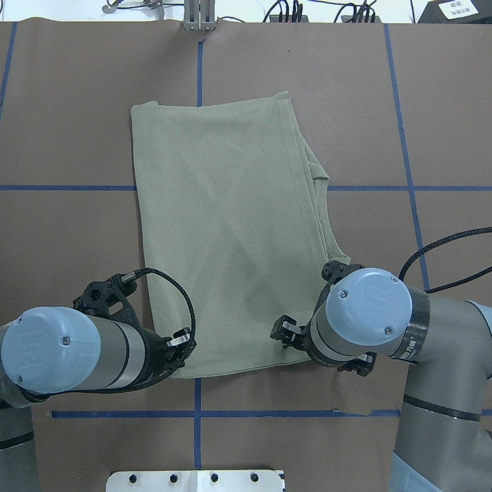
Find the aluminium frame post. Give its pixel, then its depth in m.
(199, 15), 0.991 m
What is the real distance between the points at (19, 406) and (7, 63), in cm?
78.0
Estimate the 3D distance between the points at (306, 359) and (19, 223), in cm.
56.0
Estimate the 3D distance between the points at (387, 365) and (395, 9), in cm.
91.0
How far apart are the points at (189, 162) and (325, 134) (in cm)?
27.0
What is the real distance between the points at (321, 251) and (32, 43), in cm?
74.4
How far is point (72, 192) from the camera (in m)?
0.893
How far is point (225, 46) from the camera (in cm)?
102.4
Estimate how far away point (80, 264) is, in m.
0.849
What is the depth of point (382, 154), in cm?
93.2
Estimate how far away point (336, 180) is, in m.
0.903
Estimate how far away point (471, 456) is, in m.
0.465
